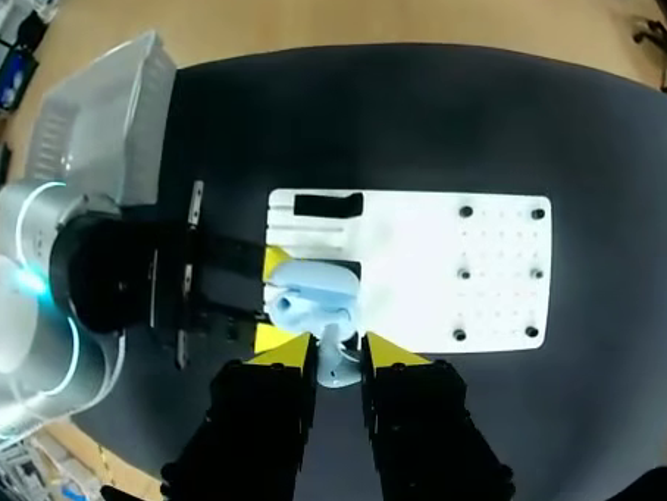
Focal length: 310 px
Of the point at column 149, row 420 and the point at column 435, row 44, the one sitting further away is the point at column 149, row 420.
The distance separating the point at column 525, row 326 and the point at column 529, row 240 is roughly 0.089 metres.
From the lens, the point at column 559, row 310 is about 0.263 metres away.
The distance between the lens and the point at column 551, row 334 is 0.264 metres.
